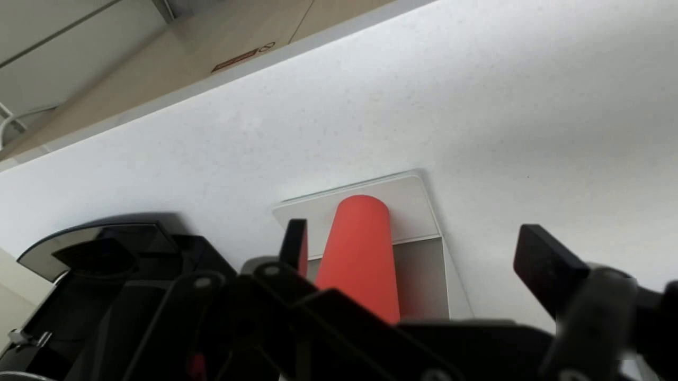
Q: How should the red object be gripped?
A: Close the jaws gently around its rounded sides, keeping clear of the box edges.
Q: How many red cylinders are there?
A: There is one red cylinder.
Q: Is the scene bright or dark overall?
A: Bright
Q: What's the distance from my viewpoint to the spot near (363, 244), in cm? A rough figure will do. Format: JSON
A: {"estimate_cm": 36}
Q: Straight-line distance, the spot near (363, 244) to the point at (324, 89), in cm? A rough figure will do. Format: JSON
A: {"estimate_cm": 15}
